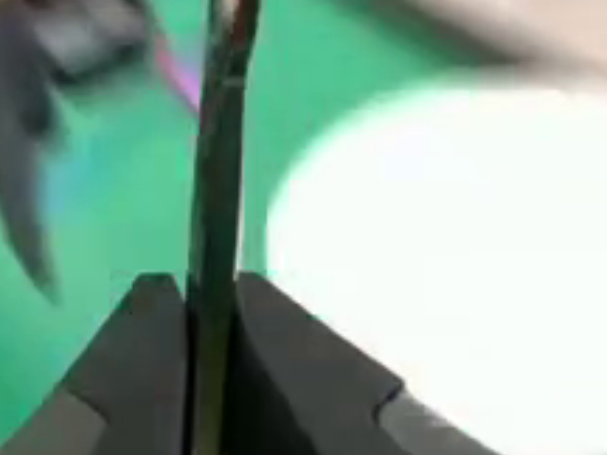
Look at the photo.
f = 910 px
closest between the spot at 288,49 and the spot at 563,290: the spot at 563,290
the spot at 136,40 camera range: 29.1 centimeters
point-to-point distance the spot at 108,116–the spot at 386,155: 19.2 centimeters
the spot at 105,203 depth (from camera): 50.6 centimeters
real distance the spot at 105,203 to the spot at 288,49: 16.1 centimeters
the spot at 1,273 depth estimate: 47.8 centimeters
